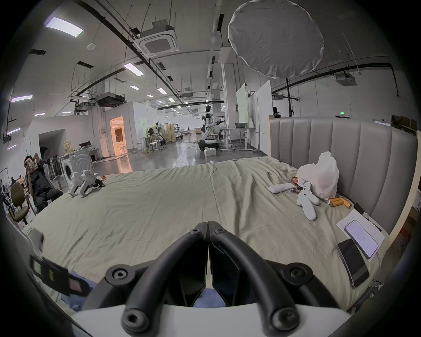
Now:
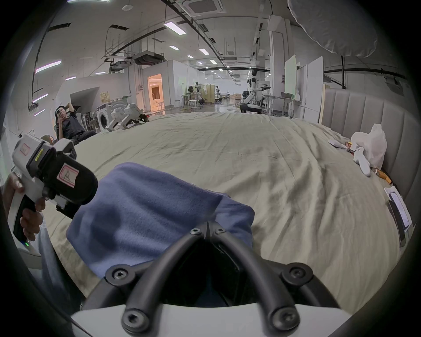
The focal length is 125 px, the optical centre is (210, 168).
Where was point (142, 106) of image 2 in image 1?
[106, 150]
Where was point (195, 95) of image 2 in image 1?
[155, 137]
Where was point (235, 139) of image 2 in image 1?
[165, 221]
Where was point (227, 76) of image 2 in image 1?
[186, 112]
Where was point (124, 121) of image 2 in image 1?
[82, 188]
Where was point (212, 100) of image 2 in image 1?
[173, 139]
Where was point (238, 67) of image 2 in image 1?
[195, 102]
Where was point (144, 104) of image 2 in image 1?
[108, 149]
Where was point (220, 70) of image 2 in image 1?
[179, 107]
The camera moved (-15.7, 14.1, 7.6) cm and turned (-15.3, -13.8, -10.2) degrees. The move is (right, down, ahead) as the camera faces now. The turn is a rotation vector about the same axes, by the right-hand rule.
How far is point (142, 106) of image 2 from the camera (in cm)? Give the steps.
Same point in image 1: (106, 150)
Lens distortion: too large to triangulate
Depth ~ 615.8 cm
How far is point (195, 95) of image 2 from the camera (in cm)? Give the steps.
Same point in image 1: (155, 137)
Lens distortion: too large to triangulate
Depth ~ 567.3 cm
